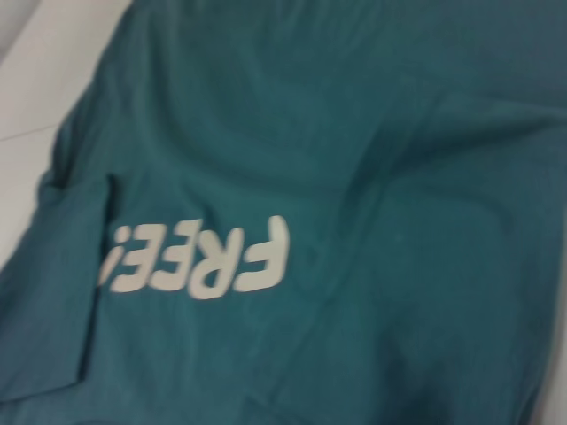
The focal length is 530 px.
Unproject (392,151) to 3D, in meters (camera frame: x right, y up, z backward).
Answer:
(0.059, 0.036, -0.306)

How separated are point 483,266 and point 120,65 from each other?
0.466 m

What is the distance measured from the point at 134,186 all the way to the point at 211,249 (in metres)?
0.129

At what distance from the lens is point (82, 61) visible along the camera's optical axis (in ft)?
2.188

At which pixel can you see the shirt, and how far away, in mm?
(353,115), 344 mm

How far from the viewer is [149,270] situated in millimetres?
373

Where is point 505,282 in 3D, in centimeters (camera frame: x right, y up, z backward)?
(9.2, -2.9, -23.0)

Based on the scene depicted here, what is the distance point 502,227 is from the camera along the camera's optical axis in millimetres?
244

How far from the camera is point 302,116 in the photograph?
0.373 meters

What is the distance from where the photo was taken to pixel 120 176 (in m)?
0.462

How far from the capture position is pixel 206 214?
0.370 m

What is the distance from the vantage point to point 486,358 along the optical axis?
0.718ft

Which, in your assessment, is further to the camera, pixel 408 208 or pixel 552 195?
pixel 408 208

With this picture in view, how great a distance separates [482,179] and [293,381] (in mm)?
134

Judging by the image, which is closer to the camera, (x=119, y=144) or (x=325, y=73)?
(x=325, y=73)

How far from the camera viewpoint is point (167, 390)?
30.4 cm

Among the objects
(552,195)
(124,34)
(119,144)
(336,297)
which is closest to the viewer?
(552,195)

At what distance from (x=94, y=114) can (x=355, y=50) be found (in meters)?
0.299
